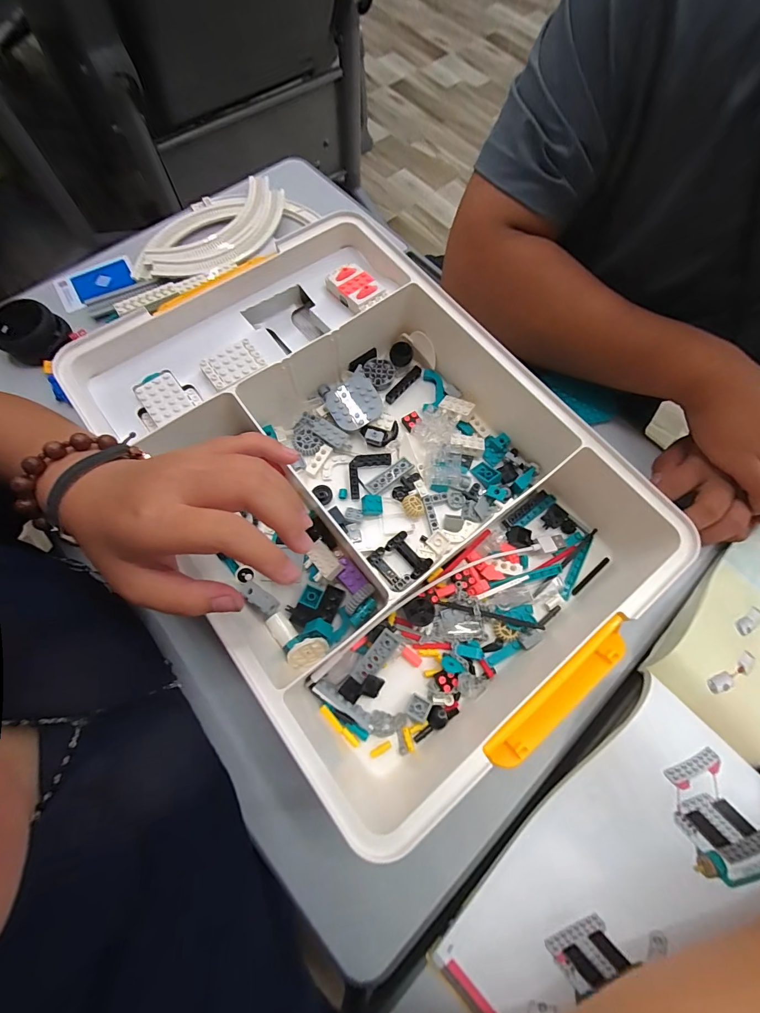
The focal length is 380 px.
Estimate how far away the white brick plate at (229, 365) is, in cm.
31.6
